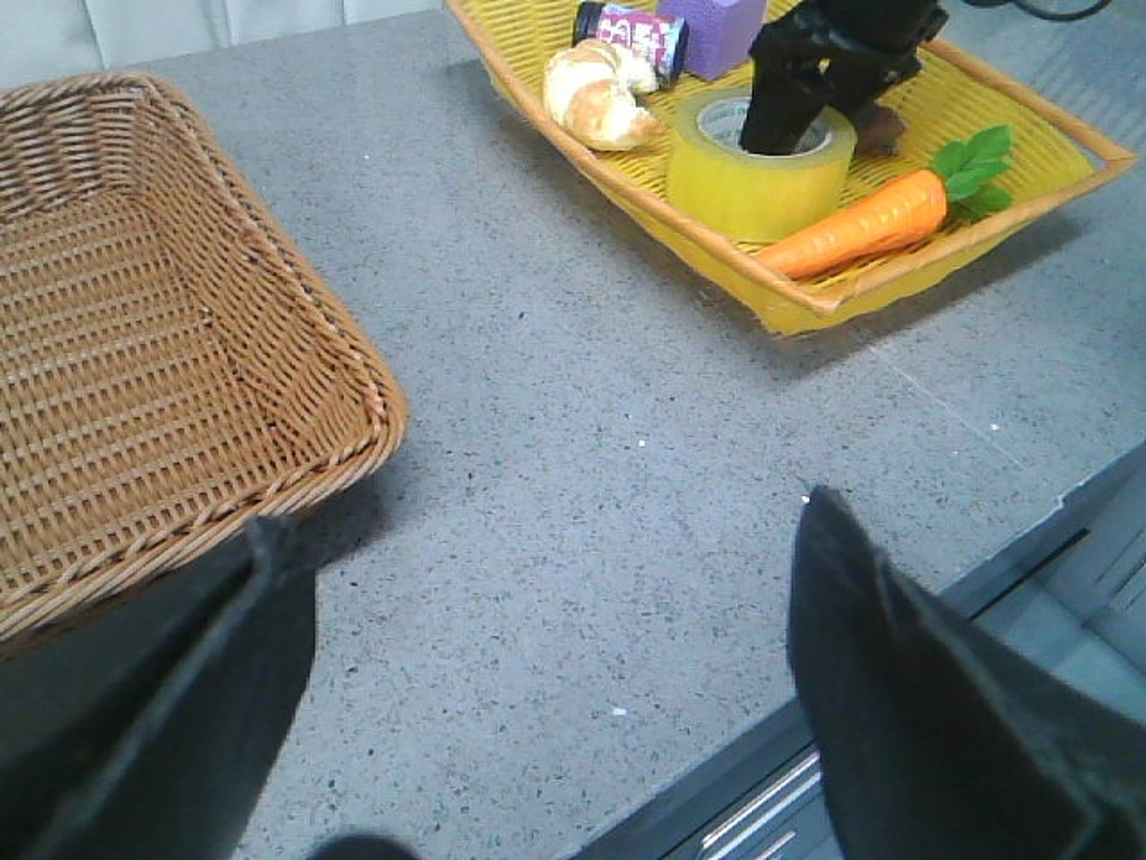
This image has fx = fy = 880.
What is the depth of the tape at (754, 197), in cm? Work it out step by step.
Real span ~ 10.3 cm
Edges: (671, 147), (840, 187)
Span in pixels = sqrt((840 - 671)**2 + (187 - 147)**2) = 174 px
Distance = focal length * real span / span in pixels = 880 * 10.3 / 174 = 52.1 cm
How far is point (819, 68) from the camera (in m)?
0.50
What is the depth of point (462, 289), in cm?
49.8
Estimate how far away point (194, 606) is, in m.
0.09
